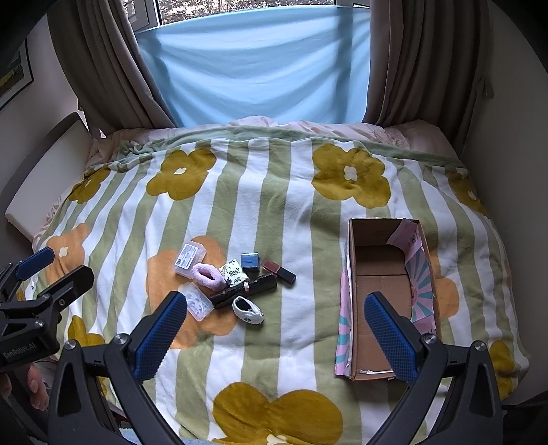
[request] Depth reading at the scrunchie (cm)?
[reply] Around 41.7 centimeters.
[request] I'm wondering whether the scrunchie is less wide than 10 centimeters. True or false?
[reply] True.
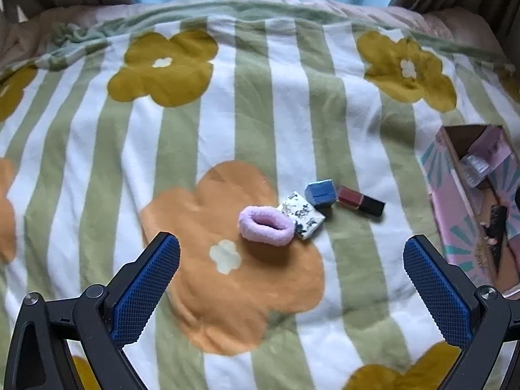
[request] Depth reading at the red-and-black lipstick (cm)?
[reply] Around 42.0 centimeters.
